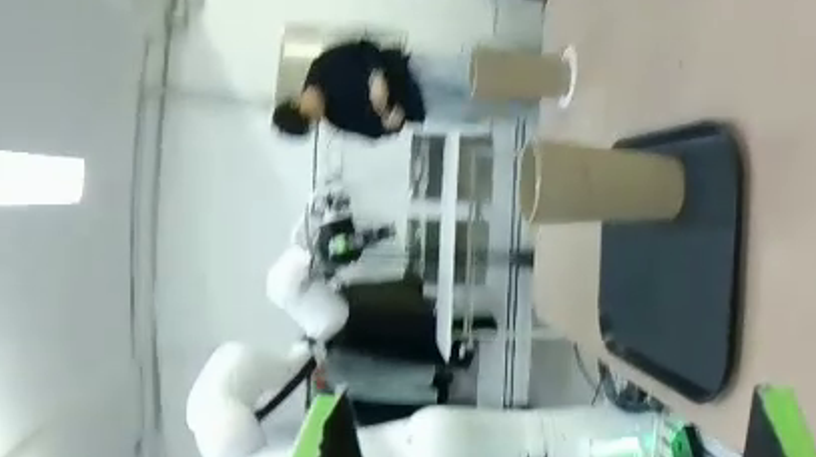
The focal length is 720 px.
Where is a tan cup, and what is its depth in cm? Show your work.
Location: (570, 181)
Opposite edges: (520, 182), (684, 182)
Size in the image = 684 - 520 = 164 px
Physical size ≈ 16.9 cm
Depth = focal length × physical size / size in the image = 720 × 16.9 / 164 = 74.2 cm
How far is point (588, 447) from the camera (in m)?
1.10
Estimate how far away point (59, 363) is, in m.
2.85
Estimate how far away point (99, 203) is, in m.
3.38
